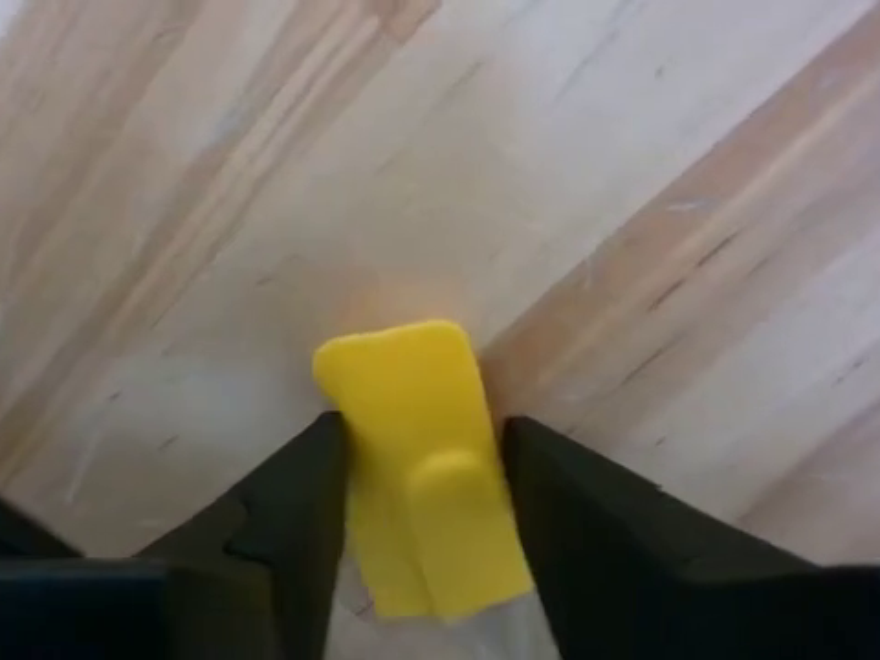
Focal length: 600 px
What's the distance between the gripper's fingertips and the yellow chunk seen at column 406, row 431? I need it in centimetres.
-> 1.4 cm.
